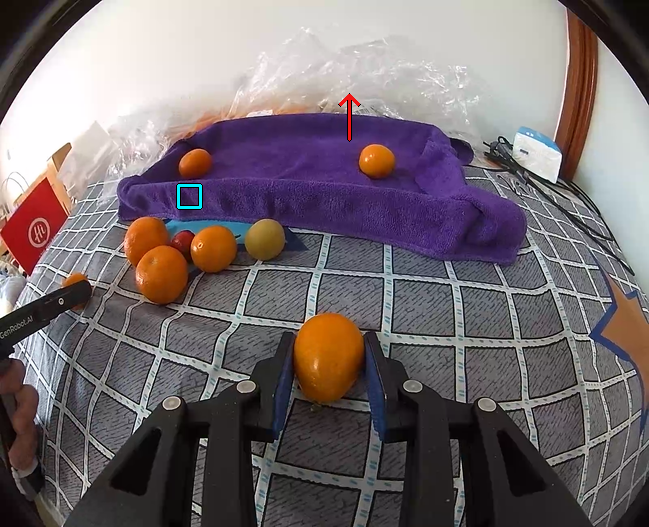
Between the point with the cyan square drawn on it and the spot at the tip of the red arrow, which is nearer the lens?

the point with the cyan square drawn on it

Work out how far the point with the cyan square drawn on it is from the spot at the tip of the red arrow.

approx. 30.4 cm

